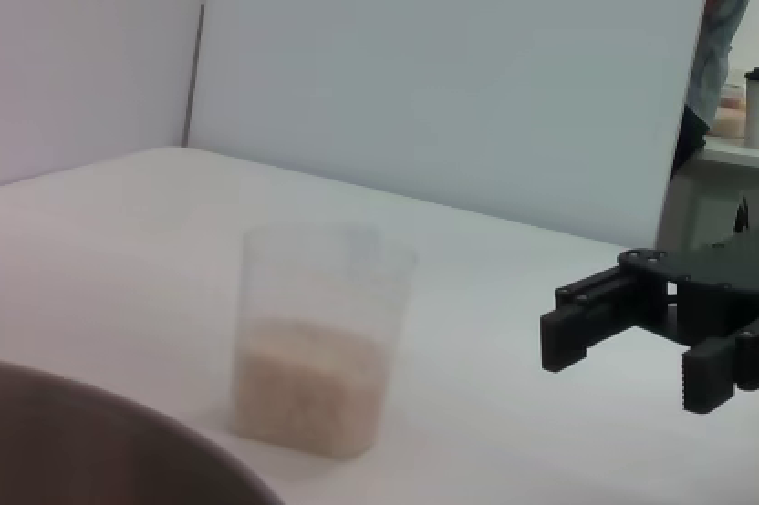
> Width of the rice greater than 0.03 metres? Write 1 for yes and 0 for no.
1
